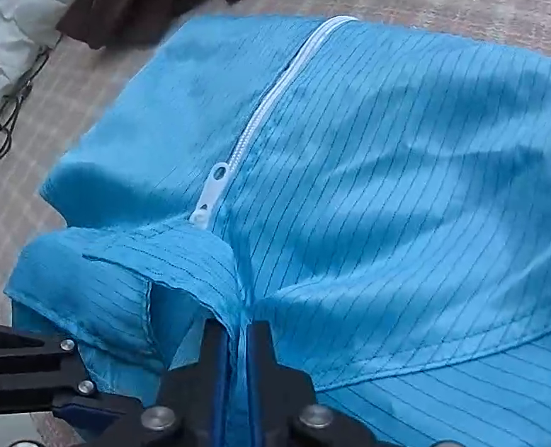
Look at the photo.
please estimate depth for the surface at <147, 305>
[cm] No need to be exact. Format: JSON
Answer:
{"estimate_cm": 16}
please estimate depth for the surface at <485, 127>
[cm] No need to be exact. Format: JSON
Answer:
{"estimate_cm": 14}
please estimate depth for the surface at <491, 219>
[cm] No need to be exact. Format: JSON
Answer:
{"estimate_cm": 13}
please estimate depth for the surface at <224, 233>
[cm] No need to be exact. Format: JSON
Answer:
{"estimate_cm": 18}
